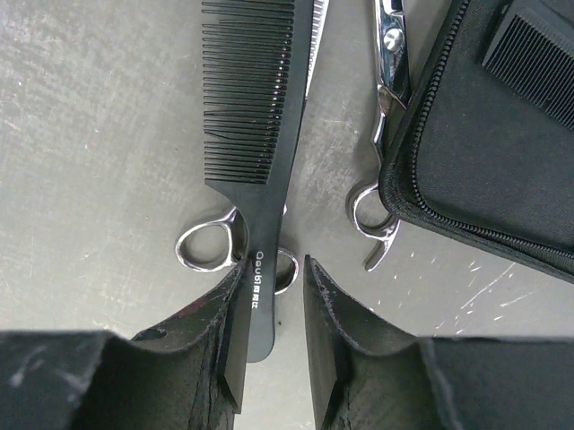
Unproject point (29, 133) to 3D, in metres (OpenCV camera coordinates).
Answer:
(-0.096, -0.032, 0.129)

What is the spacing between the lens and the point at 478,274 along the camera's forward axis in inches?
7.10

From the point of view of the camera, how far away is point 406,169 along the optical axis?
0.126 metres

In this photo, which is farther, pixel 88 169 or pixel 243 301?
pixel 88 169

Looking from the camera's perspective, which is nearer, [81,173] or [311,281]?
[311,281]

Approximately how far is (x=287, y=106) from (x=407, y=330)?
0.135m

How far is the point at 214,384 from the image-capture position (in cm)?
6.3

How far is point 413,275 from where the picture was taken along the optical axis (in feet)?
0.576

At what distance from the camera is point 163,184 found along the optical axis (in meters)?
0.143

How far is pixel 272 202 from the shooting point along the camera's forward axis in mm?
145

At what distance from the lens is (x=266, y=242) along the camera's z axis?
151 millimetres

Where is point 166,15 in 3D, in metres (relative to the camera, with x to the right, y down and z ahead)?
(-0.041, -0.070, 0.119)

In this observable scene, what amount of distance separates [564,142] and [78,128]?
0.623ft

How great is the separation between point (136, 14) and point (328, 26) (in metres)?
0.067

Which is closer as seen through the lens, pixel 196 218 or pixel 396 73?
pixel 396 73

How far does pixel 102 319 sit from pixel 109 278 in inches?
0.94

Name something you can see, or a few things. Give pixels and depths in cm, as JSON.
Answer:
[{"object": "slim black handled comb", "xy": [260, 116], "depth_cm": 13.4}, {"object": "open black case", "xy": [465, 152], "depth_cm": 13.1}, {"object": "flat black comb", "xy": [538, 63], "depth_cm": 12.6}]

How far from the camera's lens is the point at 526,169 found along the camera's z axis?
0.140 meters
